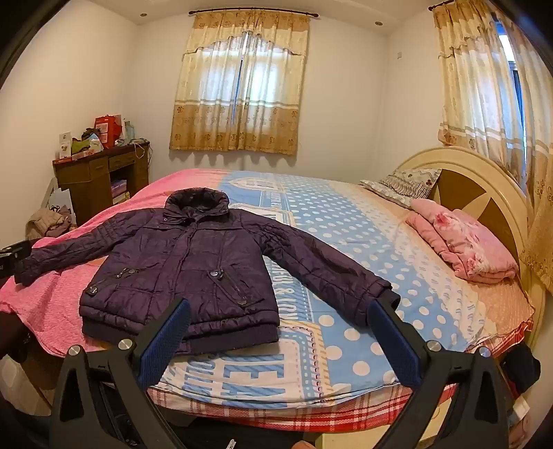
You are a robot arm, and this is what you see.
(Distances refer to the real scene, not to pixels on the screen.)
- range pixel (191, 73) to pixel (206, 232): 7.3 ft.
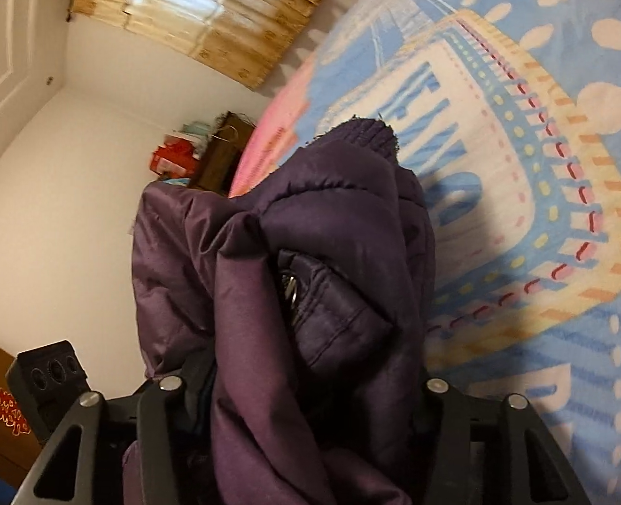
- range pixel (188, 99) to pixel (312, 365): 8.2 ft.
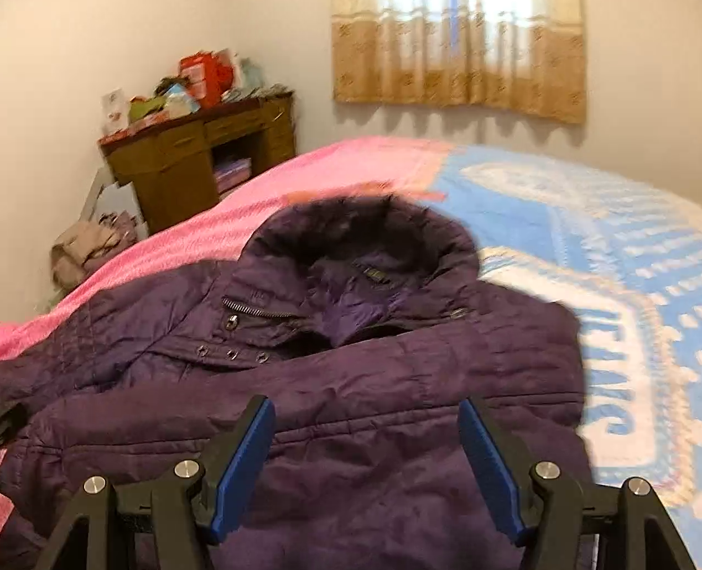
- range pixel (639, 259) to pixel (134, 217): 6.3 ft.
